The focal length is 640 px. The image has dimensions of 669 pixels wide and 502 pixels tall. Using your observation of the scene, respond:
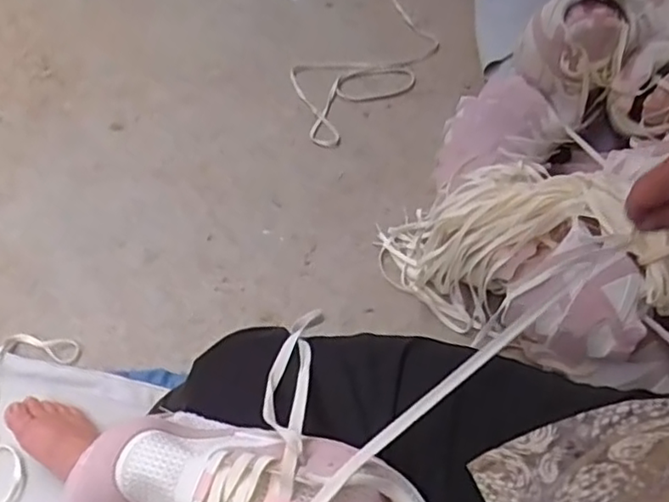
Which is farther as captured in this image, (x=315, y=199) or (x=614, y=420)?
(x=315, y=199)

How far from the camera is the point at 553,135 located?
93.9 centimetres

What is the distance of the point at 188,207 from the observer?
102.5 centimetres

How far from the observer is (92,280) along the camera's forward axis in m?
0.956

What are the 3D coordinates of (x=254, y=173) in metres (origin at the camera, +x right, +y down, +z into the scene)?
(-0.133, -0.128, 1.058)

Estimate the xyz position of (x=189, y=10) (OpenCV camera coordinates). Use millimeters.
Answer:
(-288, -477, 1282)

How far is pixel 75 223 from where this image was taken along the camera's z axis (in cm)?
101.8

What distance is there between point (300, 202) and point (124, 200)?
0.936ft

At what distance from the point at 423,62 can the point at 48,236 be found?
739 millimetres

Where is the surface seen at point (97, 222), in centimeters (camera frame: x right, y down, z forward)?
(-37.7, -4.6, 101.6)

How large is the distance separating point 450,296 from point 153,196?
501mm

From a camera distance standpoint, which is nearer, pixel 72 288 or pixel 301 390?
pixel 301 390

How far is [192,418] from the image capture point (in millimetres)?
437

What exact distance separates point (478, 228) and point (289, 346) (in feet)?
1.459

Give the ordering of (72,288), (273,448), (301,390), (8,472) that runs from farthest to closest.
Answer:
(72,288) > (8,472) > (301,390) > (273,448)

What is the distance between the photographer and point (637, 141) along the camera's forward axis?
2.913ft

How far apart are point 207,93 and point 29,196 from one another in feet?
1.161

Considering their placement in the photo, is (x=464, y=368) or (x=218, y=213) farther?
(x=218, y=213)

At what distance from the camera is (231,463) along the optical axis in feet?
1.245

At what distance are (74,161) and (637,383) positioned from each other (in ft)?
3.019

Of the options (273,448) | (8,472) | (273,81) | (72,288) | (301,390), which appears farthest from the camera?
(273,81)

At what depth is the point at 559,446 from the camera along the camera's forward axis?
1.257 feet

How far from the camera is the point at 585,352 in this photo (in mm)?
717
